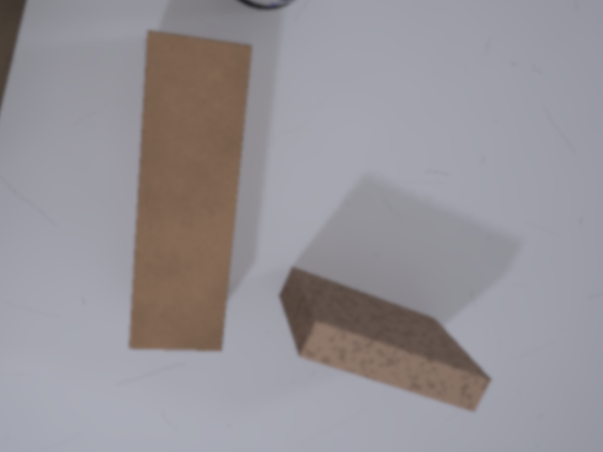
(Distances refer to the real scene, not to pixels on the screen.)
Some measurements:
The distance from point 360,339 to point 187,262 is 9 cm.
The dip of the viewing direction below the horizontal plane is 72 deg.
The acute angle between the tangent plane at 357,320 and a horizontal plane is 90 deg.
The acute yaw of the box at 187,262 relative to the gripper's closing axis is 81 deg.
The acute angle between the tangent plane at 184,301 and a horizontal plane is 0 deg.
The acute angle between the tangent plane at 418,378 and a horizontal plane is 0 deg.
